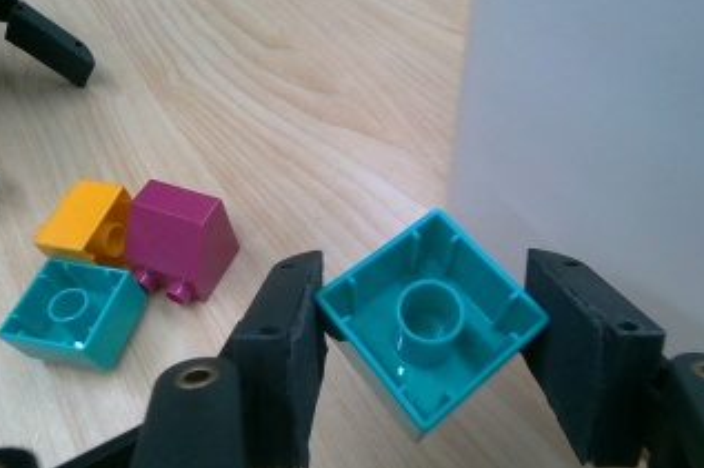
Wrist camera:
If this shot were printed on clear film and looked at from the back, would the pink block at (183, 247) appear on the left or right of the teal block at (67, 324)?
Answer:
Left.
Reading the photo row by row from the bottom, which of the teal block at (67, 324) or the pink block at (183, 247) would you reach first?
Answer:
The teal block.
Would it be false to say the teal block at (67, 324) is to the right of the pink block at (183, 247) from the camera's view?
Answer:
Yes.
